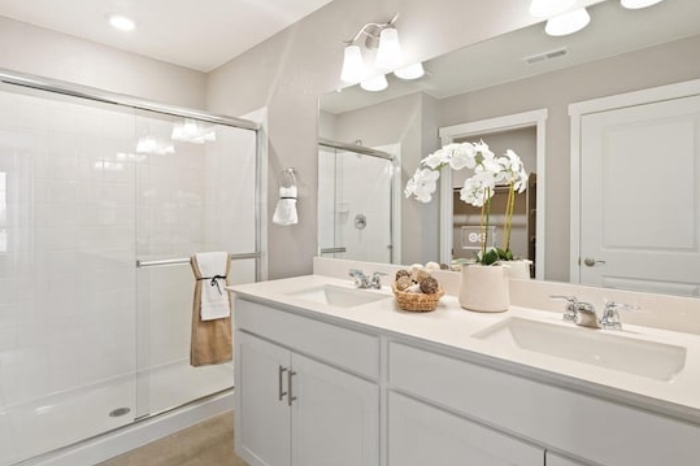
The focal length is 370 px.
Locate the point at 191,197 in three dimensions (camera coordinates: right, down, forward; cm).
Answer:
(-105, -24, 247)

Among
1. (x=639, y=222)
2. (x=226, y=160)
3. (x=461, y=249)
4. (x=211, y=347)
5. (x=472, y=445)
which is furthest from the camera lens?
(x=226, y=160)

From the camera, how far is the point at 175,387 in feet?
7.81

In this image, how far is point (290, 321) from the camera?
1442 millimetres

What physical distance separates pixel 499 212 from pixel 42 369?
111 inches

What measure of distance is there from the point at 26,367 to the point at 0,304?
420 mm

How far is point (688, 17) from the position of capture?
109cm

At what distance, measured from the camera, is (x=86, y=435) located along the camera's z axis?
6.33 ft

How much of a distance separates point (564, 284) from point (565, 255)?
105 millimetres

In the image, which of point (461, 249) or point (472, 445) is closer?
point (472, 445)

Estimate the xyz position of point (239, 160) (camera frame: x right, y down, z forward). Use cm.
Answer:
(-76, -50, 254)

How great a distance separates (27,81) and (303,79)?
4.34ft

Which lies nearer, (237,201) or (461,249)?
(461,249)

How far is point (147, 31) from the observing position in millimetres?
2378

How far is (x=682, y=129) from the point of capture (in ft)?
3.59

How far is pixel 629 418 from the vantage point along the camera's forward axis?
2.43 feet

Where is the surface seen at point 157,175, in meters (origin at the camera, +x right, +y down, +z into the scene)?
(-1.25, -0.37, 2.40)

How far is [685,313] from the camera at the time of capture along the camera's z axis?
1.10 metres

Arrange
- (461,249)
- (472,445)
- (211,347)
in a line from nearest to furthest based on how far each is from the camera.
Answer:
(472,445), (461,249), (211,347)

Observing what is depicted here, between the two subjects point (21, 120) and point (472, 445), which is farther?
point (21, 120)

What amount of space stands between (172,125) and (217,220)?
2.18ft

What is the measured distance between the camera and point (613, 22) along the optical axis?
1211 millimetres

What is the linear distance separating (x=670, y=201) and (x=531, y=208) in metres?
0.39
